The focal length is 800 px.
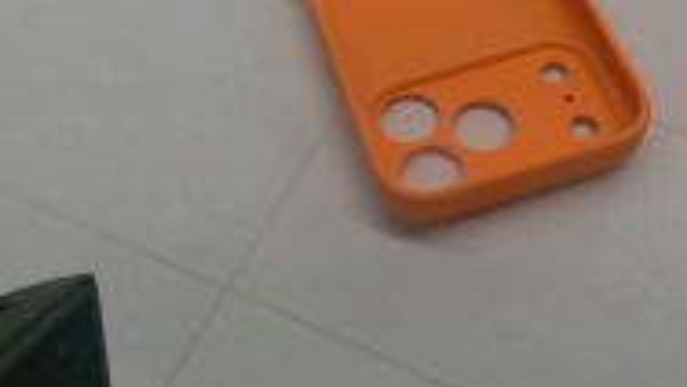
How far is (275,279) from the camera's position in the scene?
0.683 feet

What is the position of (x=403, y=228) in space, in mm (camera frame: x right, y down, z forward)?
(16, 9, 211)

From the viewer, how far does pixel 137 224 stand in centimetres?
22.2

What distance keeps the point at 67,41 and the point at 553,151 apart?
153mm

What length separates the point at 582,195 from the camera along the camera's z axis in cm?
20.9

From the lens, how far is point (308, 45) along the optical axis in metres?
0.248

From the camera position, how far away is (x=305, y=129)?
0.232m

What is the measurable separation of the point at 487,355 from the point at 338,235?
5.2 cm

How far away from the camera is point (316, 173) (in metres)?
0.224

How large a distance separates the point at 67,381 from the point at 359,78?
16.6cm

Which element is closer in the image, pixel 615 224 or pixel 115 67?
pixel 615 224

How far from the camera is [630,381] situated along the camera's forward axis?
18.1 centimetres

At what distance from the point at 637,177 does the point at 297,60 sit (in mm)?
105

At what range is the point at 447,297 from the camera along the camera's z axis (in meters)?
0.199

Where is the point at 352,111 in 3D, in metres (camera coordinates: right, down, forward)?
(0.003, -0.023, 0.232)

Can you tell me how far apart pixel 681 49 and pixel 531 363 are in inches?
4.28

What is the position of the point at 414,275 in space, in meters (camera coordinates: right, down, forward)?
(0.019, 0.021, 0.204)

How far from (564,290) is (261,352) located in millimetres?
78

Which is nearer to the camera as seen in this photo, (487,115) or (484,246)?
(484,246)

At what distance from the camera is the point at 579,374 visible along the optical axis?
184 mm

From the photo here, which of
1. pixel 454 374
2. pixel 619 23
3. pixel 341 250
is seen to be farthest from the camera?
pixel 619 23

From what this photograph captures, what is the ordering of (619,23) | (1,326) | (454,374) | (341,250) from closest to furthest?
(1,326)
(454,374)
(341,250)
(619,23)

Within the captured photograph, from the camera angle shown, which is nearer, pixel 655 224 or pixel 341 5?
pixel 655 224
